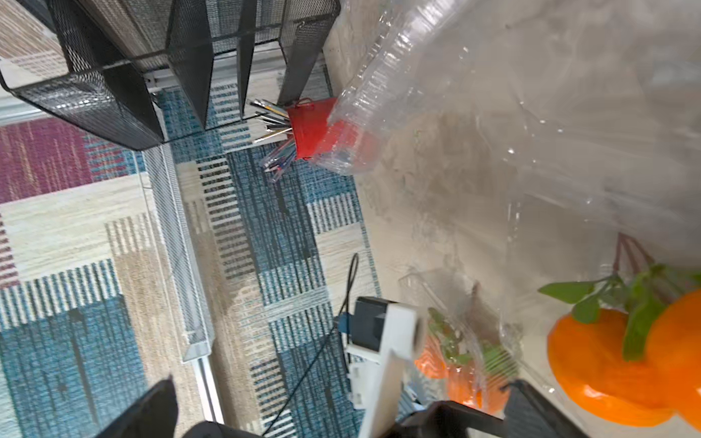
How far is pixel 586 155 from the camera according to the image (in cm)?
22.2

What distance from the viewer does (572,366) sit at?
0.20 metres

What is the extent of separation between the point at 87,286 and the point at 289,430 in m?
0.50

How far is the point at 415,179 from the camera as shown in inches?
17.77

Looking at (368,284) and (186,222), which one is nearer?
(186,222)

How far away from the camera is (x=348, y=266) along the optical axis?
797mm

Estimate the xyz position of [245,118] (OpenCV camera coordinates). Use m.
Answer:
(-0.193, -0.173, 0.611)

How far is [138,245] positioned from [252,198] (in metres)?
0.24

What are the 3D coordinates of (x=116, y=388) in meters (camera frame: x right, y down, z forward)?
(-0.459, 0.308, 0.668)

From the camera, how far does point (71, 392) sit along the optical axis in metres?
0.65

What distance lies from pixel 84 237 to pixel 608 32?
0.81 meters

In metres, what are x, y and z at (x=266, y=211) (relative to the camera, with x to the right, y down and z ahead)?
(-0.186, -0.016, 0.741)

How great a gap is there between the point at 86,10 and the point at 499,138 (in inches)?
20.90

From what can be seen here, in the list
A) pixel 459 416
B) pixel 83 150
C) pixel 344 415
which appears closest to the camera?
pixel 459 416

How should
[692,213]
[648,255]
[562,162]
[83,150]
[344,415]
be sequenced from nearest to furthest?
[692,213]
[648,255]
[562,162]
[83,150]
[344,415]

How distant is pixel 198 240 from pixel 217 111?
257 millimetres

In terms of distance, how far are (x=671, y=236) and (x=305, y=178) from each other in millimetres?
640

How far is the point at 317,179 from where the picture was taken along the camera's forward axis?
76.8 cm

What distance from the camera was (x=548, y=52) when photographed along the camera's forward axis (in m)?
0.22

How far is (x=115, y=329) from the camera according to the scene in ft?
2.18

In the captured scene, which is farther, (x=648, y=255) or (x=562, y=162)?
(x=562, y=162)

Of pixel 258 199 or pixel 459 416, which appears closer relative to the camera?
pixel 459 416

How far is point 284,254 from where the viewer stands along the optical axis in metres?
0.76
